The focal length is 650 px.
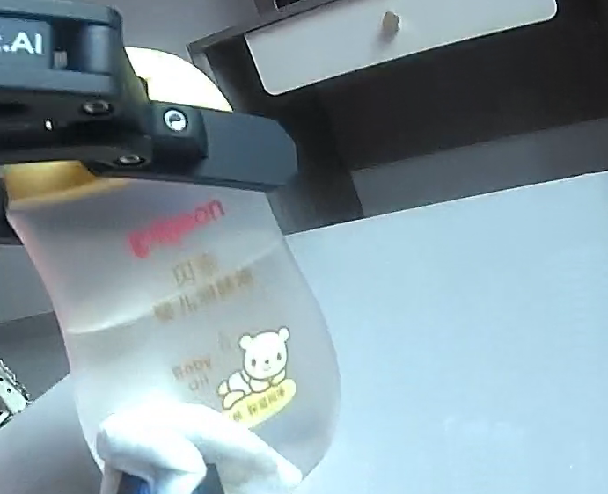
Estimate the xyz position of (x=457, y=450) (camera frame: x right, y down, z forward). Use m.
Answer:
(0.046, 0.056, 0.178)

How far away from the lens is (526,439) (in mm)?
173

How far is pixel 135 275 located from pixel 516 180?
5.203ft

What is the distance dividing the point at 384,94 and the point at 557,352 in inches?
59.87

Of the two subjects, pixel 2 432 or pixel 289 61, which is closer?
pixel 2 432

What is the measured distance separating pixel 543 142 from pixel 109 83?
1.599 meters

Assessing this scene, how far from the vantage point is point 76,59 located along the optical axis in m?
0.105

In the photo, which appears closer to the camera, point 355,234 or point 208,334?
point 208,334

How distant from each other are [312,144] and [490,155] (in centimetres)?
45.6

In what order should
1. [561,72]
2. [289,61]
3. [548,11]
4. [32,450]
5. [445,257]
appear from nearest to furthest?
[32,450] → [445,257] → [548,11] → [289,61] → [561,72]

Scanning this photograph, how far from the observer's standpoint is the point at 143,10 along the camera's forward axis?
1806 millimetres

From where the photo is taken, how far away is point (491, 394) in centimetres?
20.2

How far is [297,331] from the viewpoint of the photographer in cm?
17.6

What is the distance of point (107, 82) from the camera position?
107 mm

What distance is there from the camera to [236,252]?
0.170 m

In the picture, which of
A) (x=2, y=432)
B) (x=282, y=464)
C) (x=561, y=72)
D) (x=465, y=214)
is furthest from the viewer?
(x=561, y=72)

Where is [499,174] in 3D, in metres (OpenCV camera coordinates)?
(0.507, -0.192, 1.631)

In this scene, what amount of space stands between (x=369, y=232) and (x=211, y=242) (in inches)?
10.97

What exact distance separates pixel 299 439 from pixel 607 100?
153.3cm

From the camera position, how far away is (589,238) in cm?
30.5

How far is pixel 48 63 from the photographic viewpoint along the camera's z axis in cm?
10.1

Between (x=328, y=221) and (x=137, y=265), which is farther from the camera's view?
(x=328, y=221)

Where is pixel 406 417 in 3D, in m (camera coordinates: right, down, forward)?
(0.034, 0.053, 0.204)
